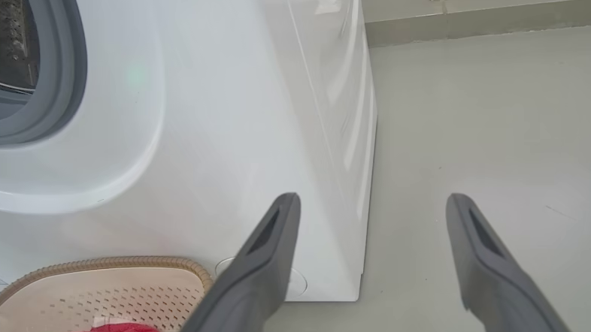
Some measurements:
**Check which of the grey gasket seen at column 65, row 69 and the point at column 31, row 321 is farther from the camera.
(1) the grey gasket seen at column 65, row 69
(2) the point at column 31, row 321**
(2)

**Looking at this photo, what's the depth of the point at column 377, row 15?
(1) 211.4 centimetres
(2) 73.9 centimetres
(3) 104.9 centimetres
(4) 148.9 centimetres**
(3)

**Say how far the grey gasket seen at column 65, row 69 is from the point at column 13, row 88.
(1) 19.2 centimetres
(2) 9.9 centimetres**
(1)

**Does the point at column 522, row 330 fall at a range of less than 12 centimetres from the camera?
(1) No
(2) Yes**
(2)

